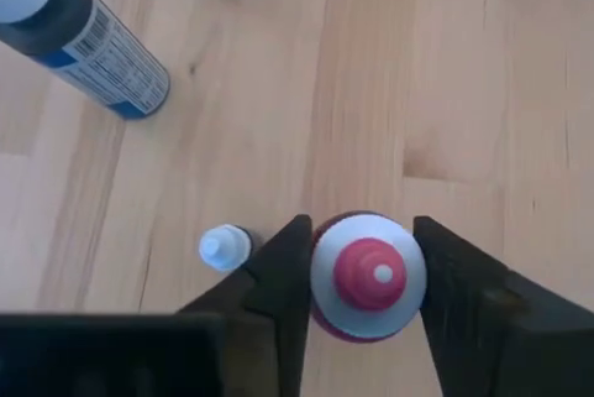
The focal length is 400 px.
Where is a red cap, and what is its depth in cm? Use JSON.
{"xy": [369, 276], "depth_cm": 8.0}
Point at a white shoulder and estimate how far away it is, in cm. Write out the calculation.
Pixel: (326, 276)
Endpoints: (368, 214), (368, 341)
Size in pixels = 341 - 214 = 127 px
Real size ≈ 2.7 cm
Depth = focal length · real size / size in pixels = 400 · 2.7 / 127 = 8.5 cm
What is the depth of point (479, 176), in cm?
17.9
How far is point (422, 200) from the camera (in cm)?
17.7
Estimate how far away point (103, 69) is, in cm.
15.2
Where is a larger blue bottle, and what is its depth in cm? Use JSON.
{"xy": [58, 27], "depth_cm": 12.8}
